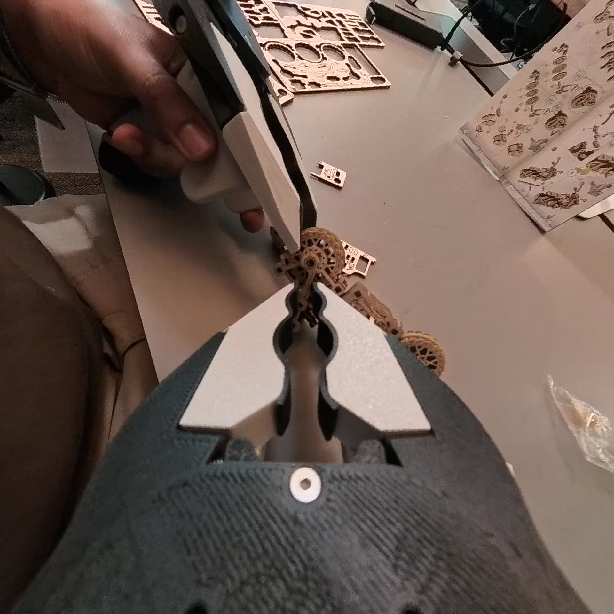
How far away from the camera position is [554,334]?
24.9 centimetres

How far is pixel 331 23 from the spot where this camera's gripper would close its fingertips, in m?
0.463

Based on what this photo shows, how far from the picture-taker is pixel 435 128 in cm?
34.5

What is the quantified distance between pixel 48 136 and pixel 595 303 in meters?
1.127

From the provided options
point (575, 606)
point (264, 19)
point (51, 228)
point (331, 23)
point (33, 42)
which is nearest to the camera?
point (575, 606)

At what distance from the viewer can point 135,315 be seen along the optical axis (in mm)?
219

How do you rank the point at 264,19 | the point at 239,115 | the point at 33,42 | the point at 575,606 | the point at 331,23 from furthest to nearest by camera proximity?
1. the point at 331,23
2. the point at 264,19
3. the point at 33,42
4. the point at 239,115
5. the point at 575,606

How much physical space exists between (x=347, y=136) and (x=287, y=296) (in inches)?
10.04

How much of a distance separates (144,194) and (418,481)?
0.754ft

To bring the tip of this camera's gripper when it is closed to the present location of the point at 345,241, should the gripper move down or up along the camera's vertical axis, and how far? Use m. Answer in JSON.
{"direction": "up", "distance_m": 0.043}

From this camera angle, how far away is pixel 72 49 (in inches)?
5.04

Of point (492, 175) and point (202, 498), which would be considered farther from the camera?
point (492, 175)

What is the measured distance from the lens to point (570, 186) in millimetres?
292

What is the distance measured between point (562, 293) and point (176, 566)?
38.5cm

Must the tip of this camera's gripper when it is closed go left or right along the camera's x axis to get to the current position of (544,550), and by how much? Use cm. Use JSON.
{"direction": "right", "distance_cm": 4.2}

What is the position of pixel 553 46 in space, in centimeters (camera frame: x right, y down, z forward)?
(26.7, -28.2, 27.9)

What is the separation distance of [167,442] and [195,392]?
1.4 cm

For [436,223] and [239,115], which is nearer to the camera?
[239,115]

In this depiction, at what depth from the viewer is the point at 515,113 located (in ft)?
1.012

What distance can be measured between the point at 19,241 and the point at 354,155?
0.923 feet

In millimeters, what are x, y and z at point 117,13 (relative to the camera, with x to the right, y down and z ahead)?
(-91, -141, 124)

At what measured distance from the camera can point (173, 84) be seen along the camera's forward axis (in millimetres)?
123

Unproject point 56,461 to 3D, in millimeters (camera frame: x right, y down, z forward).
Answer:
(-123, 75, 126)

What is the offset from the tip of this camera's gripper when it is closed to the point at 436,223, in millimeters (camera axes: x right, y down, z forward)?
(135, -72, 115)

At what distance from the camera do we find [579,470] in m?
0.196

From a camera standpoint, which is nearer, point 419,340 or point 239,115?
point 239,115

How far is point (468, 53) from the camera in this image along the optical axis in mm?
492
